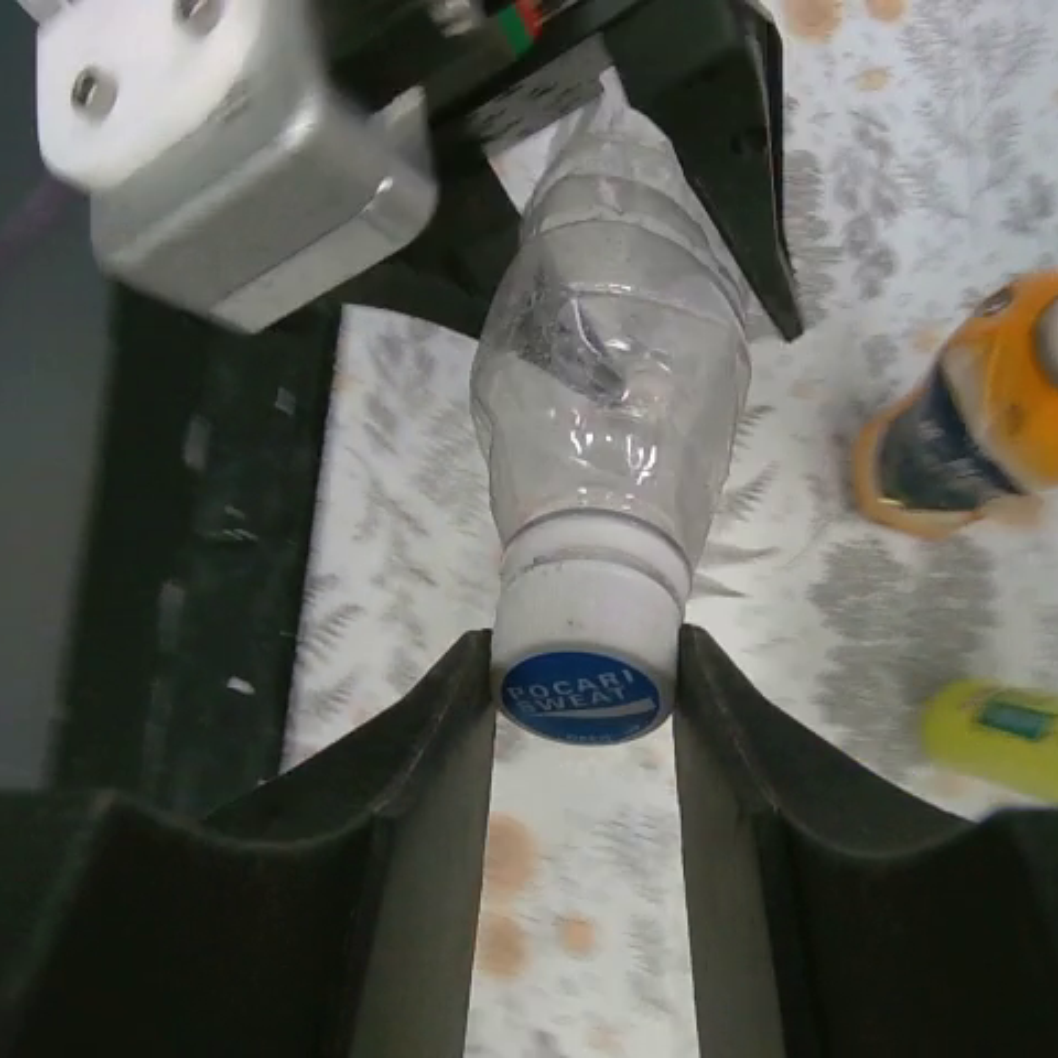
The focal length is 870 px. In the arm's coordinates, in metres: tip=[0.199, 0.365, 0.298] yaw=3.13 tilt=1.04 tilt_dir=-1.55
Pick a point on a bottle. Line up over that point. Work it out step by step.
Bottle: pixel (1052, 380)
Spot straight below the gripper: (587, 649)
Gap right in the picture ≈ 0.123 m
Gap up in the picture ≈ 0.077 m
Picture right, in the arm's axes = (cos(yaw), sin(yaw)) = (cos(3.13), sin(3.13)) = (-1.000, 0.012)
Picture up, in the arm's axes = (-sin(yaw), cos(yaw)) = (-0.012, -1.000)
Move = gap right · picture right + gap up · picture up = 0.123 · (-1.000, 0.012) + 0.077 · (-0.012, -1.000) = (-0.124, -0.076) m
New position = tip + move = (0.199, 0.365) + (-0.124, -0.076) = (0.075, 0.289) m
Length of the move = √((-0.124)² + (-0.076)²) = 0.145 m
Lined up already (within 0.02 m)? 0.145 ≥ 0.02, so no
